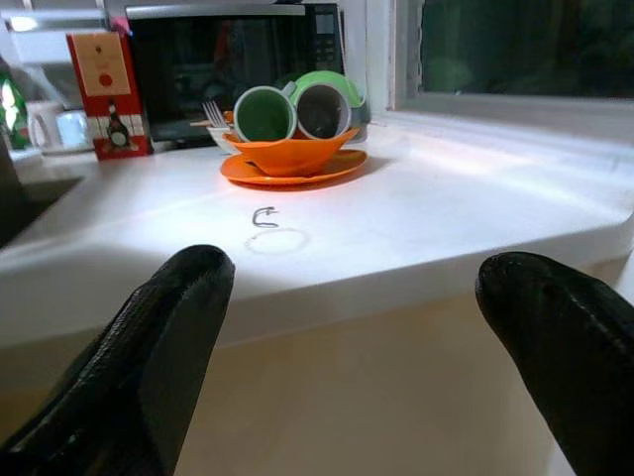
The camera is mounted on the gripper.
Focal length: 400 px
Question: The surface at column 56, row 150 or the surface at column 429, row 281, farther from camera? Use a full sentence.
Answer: Comparing the surface at column 429, row 281 and the surface at column 56, row 150, the more distant object is the surface at column 56, row 150.

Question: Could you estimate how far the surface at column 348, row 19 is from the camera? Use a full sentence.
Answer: The z-distance from the camera to the surface at column 348, row 19 is 81.8 cm.

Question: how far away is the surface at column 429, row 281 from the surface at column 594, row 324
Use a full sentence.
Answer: The real-world distance between the surface at column 594, row 324 and the surface at column 429, row 281 is approximately 23.3 cm.

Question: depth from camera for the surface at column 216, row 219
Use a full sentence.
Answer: The estimated depth of the surface at column 216, row 219 from the camera is 40.0 cm.

